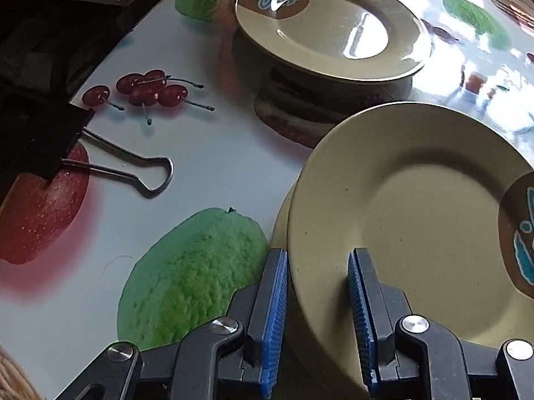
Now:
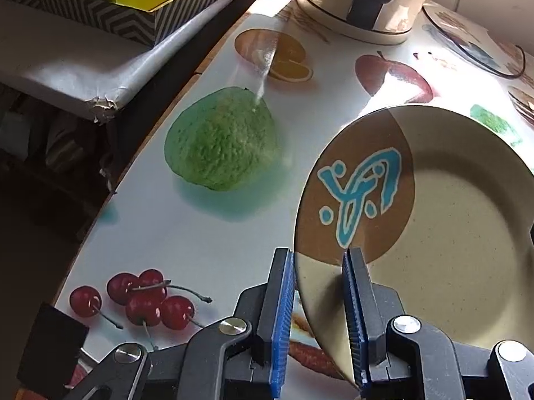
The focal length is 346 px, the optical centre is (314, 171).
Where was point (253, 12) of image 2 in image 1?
out of view
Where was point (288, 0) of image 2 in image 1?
out of view
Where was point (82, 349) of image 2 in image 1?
[85, 129]
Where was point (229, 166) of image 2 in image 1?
[227, 10]
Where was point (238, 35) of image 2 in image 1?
out of view
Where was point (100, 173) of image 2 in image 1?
hidden
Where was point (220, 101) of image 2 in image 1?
out of view
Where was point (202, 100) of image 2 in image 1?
out of view
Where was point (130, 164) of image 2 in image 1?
[147, 14]
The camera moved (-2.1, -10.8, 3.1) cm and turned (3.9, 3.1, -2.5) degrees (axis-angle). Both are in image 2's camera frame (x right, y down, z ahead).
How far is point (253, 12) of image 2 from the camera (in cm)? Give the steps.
Match in image 1: out of view, so can't triangulate
Depth: about 32.9 cm
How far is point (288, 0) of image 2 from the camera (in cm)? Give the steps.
Match in image 1: out of view, so can't triangulate
Depth: about 36.5 cm
